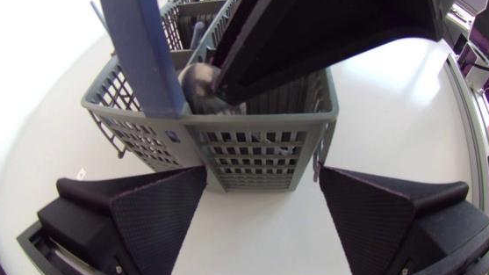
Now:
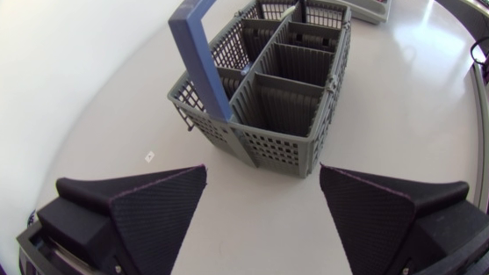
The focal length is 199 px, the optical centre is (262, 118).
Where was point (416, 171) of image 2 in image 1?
[410, 175]
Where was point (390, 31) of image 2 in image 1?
hidden
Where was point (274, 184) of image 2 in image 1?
[230, 211]
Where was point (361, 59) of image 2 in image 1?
hidden
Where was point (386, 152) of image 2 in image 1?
[373, 157]
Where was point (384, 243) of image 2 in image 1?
on the gripper
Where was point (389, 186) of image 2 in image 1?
on the gripper
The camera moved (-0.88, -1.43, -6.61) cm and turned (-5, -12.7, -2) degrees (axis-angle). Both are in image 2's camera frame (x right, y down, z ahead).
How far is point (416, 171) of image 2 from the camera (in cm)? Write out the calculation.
In image 1: (410, 175)
Lens distortion: too large to triangulate
Depth by eye ~ 20.4 cm
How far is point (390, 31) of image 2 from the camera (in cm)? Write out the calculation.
In image 1: hidden, so can't triangulate
Depth by eye ~ 36.1 cm
